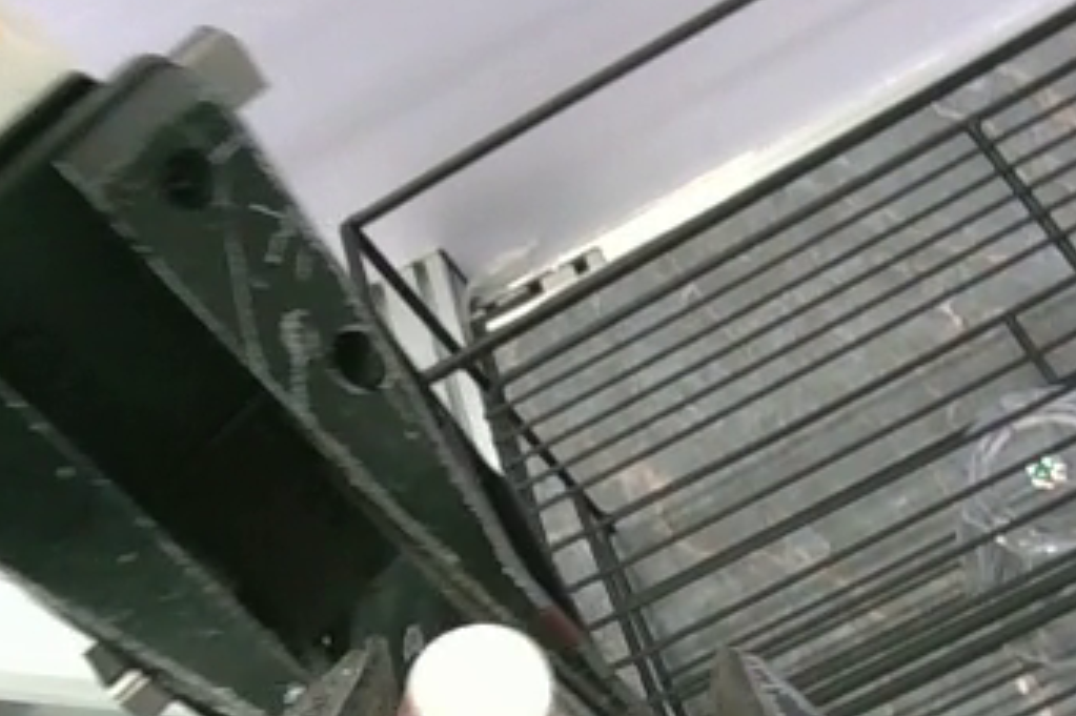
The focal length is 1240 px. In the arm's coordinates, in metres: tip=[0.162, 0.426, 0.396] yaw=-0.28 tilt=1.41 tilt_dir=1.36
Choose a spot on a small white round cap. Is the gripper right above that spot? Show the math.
Small white round cap: pixel (484, 686)
Where the gripper would land: (556, 679)
Gap right in the image ≈ -0.002 m
Gap up in the image ≈ -0.006 m
Image right, in the arm's axes = (cos(yaw), sin(yaw)) = (cos(-0.28), sin(-0.28)) = (0.961, -0.276)
Image up, in the arm's axes = (-sin(yaw), cos(yaw)) = (0.276, 0.961)
Move = gap right × image right + gap up × image up = -0.002 × (0.961, -0.276) + (-0.006) × (0.276, 0.961) = (-0.004, -0.005) m
Goal = tip + move = (0.162, 0.426) + (-0.004, -0.005) = (0.158, 0.421) m
Length of the move = √((-0.004)² + (-0.005)²) = 0.006 m
Lined up (within 0.02 m)? 0.006 < 0.02, so yes
